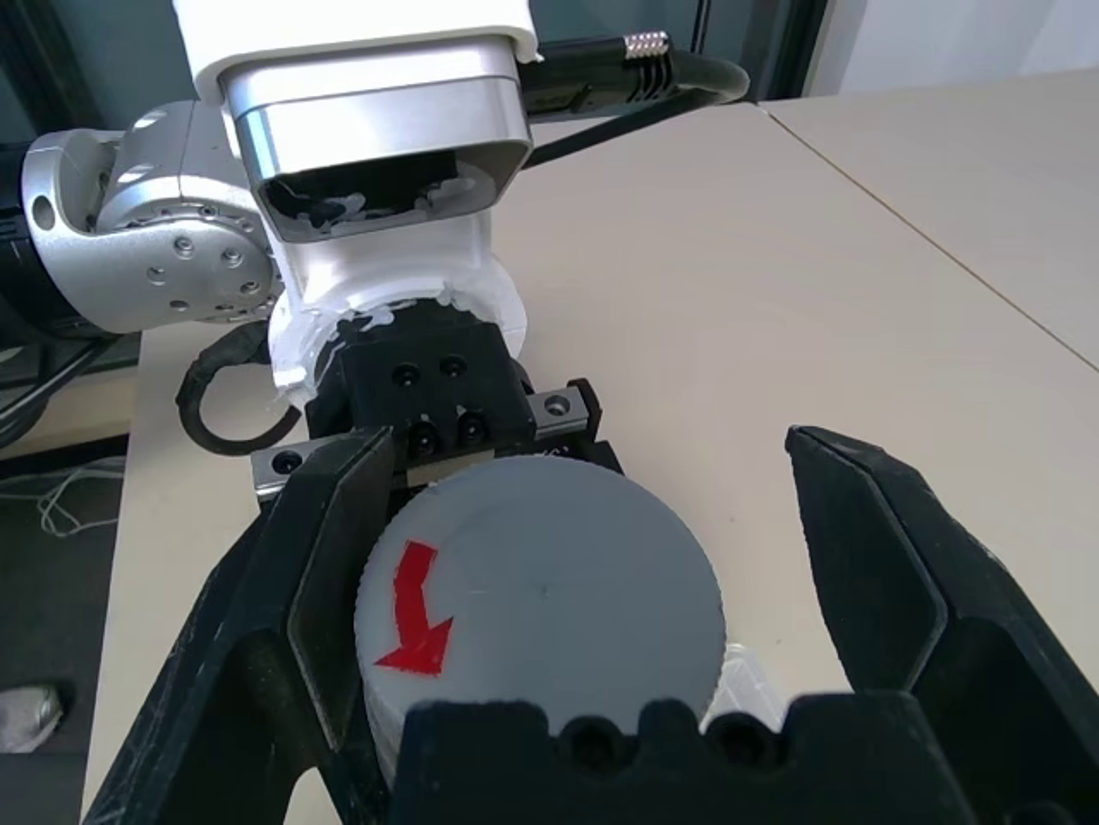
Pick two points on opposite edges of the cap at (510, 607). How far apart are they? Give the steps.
Real span ≈ 5.1 cm
Opposite edges: (356, 641), (711, 565)
Apparent span = √((711 − 356)² + (641 − 565)²) = 363 px
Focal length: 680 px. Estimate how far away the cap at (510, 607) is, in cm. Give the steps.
Depth = focal length × real span ÷ apparent span = 680 × 5.1 ÷ 363 = 9.6 cm
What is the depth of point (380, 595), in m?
0.092
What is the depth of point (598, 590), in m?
0.097
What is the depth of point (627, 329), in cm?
47.6
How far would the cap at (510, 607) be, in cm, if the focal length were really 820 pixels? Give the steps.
Depth = focal length × real span ÷ apparent span = 820 × 5.1 ÷ 363 = 11.5 cm
